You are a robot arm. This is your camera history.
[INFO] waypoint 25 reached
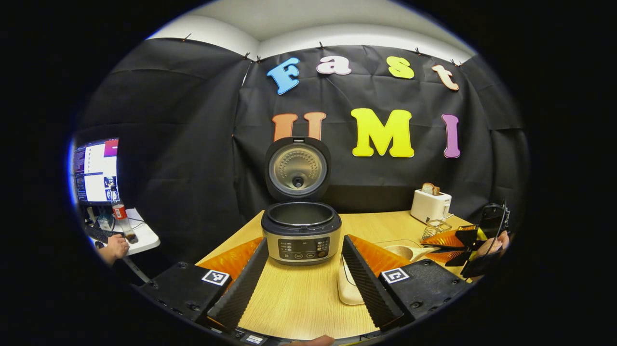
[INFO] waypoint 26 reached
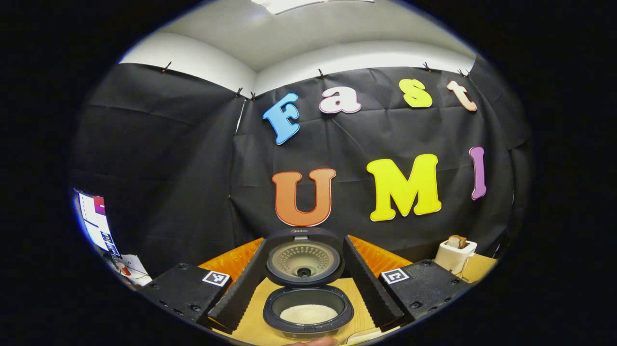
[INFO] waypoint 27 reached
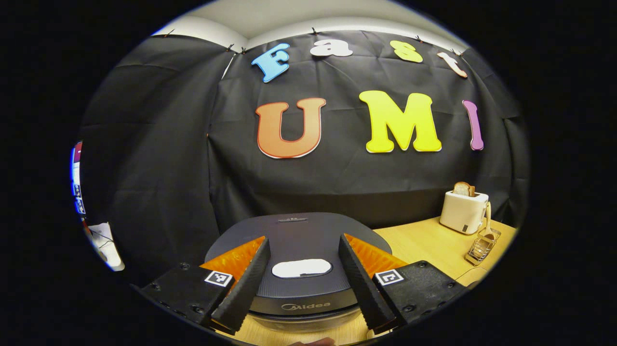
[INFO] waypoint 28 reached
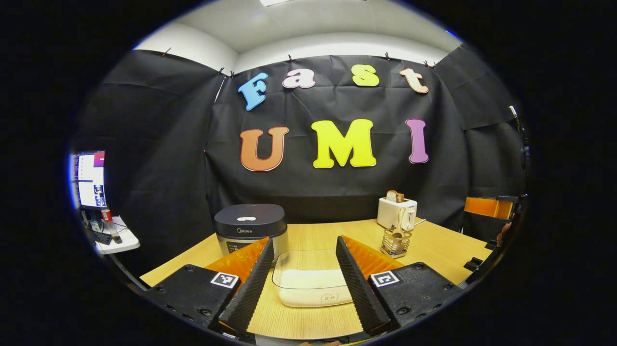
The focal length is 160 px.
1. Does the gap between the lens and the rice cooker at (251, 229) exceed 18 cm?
Yep.
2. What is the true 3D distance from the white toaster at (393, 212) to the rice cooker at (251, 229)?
56.3 cm.
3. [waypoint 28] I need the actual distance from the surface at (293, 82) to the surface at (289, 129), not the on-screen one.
40.6 cm.
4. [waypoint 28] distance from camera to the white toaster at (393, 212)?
56.7 cm.
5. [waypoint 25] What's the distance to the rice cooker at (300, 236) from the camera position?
30.7 cm.
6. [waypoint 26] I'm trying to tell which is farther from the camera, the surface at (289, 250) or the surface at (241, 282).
The surface at (289, 250).
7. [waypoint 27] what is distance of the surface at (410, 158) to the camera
47.8 cm.
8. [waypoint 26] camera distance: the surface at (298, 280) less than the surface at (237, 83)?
Yep.
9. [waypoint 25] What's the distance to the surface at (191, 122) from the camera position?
62.8 cm.
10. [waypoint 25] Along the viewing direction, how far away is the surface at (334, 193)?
78.6 cm.
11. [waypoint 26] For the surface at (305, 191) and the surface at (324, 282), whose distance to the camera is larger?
The surface at (305, 191).
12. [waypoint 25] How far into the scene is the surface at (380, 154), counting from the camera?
70.0 cm.
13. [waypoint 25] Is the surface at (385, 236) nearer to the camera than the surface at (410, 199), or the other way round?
The surface at (385, 236).
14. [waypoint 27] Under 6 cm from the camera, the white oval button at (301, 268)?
Nope.
